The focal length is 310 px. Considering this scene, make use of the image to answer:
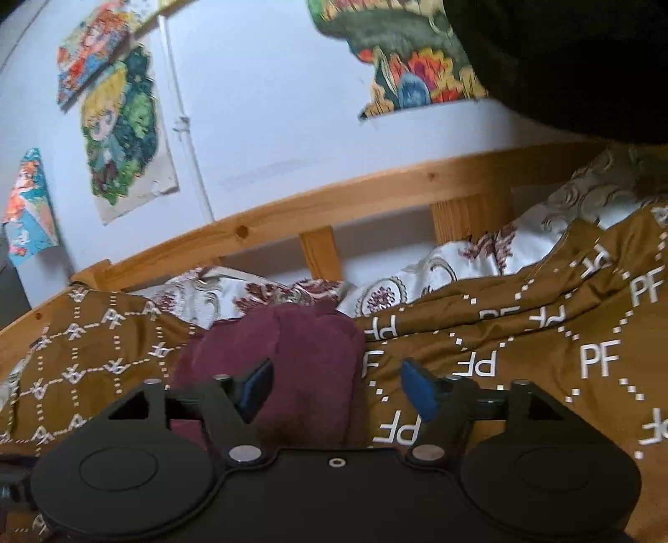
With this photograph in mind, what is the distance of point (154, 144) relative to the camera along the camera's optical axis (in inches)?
18.84

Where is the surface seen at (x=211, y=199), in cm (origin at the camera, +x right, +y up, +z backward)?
(-22.4, 15.9, -50.9)

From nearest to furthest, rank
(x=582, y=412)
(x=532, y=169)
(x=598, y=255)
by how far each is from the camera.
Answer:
(x=582, y=412)
(x=598, y=255)
(x=532, y=169)

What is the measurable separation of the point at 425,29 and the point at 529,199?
308 mm

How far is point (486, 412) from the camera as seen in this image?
0.081m

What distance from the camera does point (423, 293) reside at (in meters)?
0.349

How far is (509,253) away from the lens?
30.5 cm

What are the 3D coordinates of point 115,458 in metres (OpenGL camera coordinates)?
(-0.045, -0.034, -0.044)

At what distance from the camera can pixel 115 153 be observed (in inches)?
19.40

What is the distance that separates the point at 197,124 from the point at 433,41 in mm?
419

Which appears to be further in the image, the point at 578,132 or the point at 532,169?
the point at 532,169

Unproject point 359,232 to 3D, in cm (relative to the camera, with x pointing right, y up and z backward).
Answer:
(3.1, 8.2, -45.0)

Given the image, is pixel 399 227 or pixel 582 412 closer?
pixel 582 412

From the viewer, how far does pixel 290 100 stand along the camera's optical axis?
1.404 ft

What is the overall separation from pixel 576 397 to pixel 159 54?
2.558 ft

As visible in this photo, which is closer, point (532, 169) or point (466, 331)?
point (466, 331)

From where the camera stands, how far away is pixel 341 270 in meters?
0.461

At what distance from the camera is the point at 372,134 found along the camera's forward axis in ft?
1.415

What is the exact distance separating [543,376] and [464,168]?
0.289 m

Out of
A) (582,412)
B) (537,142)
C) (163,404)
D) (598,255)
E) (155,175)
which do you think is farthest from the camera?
(155,175)

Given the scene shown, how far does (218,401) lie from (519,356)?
0.212 metres

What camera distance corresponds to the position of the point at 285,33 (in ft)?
1.248

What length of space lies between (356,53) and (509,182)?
30.1 cm
